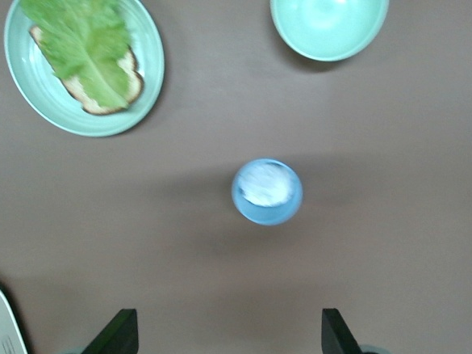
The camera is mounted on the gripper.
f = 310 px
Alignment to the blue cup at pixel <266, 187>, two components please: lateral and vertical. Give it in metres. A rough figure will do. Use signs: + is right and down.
[0.03, -0.05]
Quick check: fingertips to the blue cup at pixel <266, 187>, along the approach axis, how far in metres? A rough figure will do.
0.27
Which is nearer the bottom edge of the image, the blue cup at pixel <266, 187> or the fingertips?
the fingertips
